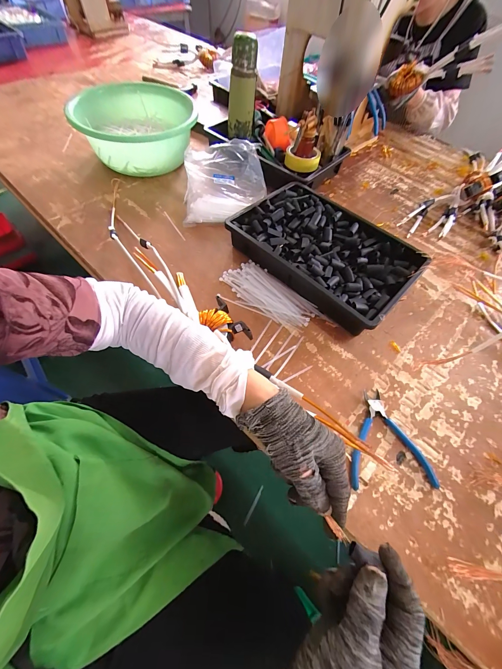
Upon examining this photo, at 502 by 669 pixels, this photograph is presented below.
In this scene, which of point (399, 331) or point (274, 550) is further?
point (274, 550)

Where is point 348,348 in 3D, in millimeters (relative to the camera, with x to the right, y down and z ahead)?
(179, 25, 486)

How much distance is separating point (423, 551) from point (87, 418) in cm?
52.3

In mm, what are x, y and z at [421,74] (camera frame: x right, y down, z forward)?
(490, -746, 760)

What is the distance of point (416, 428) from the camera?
418mm

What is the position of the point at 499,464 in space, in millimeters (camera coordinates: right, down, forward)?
(369, 192, 393)

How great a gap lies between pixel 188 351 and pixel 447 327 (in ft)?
1.699

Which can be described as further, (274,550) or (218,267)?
(274,550)

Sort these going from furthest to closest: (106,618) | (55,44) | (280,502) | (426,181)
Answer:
1. (55,44)
2. (280,502)
3. (426,181)
4. (106,618)

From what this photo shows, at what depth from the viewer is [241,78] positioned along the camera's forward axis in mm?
632

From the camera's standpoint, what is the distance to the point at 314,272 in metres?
0.511

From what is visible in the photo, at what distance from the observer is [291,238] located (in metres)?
0.565

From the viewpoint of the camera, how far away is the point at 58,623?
325 mm

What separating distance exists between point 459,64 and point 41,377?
1.642m

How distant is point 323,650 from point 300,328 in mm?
395

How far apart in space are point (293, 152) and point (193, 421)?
72.3 cm

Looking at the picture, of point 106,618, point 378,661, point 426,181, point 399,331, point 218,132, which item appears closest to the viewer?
point 378,661

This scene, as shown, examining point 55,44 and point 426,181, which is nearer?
point 426,181

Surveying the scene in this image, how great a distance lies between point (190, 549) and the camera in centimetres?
45.2

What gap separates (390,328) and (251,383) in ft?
1.262

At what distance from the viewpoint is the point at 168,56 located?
111.2 centimetres

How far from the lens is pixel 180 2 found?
1.600 metres

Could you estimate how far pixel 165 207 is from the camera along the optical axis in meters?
0.651
